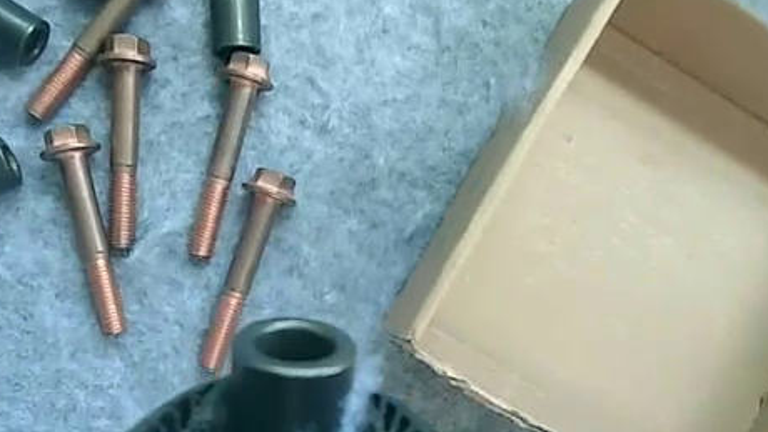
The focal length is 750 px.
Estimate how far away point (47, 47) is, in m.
0.274
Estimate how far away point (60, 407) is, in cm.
26.8
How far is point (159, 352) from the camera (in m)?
0.273
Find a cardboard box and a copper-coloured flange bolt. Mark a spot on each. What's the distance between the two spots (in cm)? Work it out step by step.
Cardboard box: at (626, 281), depth ≈ 29.1 cm
Copper-coloured flange bolt: at (69, 144), depth ≈ 25.8 cm
Gap across the image ≈ 20.9 cm
Depth gap = 29.1 − 25.8 = 3.3 cm
Total distance = √(gap across the image² + depth gap²) = √(20.9² + 3.3²) = 21.2 cm
